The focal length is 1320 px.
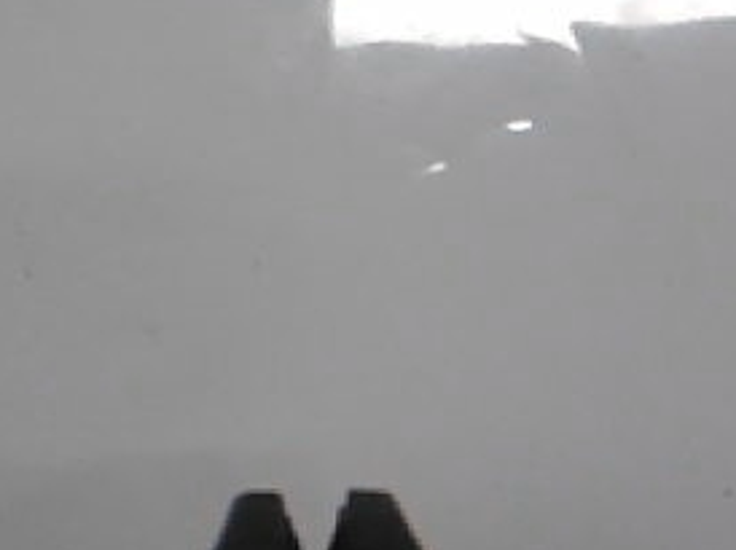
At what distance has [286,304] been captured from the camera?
182 mm

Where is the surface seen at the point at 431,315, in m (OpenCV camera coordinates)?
(0.009, 0.006, 0.183)

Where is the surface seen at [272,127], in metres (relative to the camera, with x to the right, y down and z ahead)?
(-0.013, -0.021, 0.183)

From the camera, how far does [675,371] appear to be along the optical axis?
0.185 meters

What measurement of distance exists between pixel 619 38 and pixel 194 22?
0.060 metres

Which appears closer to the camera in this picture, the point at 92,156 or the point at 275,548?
the point at 275,548

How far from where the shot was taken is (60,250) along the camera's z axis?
18.0 centimetres

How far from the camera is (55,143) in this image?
18.0cm

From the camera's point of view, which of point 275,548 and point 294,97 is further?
point 294,97

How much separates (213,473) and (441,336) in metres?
0.036

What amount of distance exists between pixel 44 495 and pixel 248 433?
2.9cm

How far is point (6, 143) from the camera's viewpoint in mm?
180

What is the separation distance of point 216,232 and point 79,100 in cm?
2.6

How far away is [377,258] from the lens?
18.3 cm

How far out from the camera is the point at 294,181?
183 mm

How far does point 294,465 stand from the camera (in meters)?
0.180

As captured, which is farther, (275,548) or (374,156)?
(374,156)

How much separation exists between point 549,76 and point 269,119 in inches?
1.57

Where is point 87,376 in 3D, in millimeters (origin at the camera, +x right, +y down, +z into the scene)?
(-38, 14, 180)

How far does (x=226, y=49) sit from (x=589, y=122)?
5.2 cm

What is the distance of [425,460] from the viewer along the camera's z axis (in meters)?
0.182
